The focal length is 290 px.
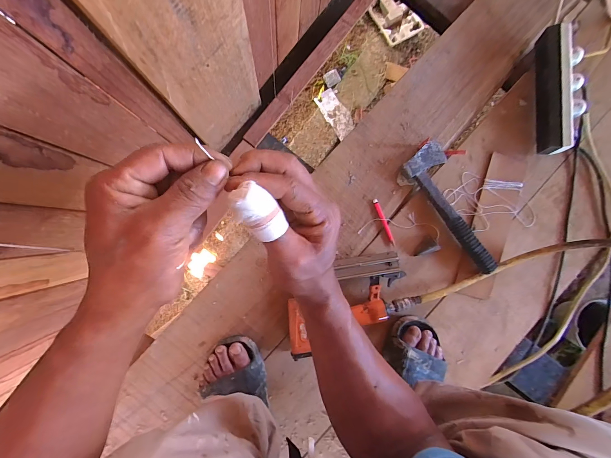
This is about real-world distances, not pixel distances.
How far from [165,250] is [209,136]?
361 mm

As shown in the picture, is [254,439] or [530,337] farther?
[530,337]

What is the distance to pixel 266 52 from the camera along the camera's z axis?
502 mm

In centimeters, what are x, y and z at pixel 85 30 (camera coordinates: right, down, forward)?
(-16.7, -15.1, 22.3)

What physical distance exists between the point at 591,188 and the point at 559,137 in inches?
6.44

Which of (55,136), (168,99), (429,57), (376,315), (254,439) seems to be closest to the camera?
(55,136)

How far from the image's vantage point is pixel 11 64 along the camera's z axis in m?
0.196

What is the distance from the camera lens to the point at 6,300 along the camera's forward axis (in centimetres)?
35.4

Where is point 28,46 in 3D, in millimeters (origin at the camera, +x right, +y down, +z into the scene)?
(-187, -123, 198)

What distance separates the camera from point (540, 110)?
0.610 meters

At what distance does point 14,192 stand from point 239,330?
0.413 meters

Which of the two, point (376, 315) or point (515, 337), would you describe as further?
point (515, 337)

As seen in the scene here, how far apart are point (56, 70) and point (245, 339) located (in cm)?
47.6

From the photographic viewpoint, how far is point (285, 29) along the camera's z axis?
50.7 cm

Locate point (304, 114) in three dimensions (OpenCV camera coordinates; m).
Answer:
(-0.007, -0.576, 1.472)

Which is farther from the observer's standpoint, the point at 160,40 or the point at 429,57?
the point at 429,57

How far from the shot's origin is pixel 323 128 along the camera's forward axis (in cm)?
146.0

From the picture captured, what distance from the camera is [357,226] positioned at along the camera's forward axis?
1.974 ft

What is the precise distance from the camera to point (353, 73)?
1451 mm

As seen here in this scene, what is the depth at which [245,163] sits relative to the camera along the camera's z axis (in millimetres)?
224

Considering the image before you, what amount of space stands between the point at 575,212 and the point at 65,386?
88.2cm

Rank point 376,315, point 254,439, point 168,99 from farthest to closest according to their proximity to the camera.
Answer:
1. point 376,315
2. point 254,439
3. point 168,99

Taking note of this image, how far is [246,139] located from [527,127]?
0.587 metres
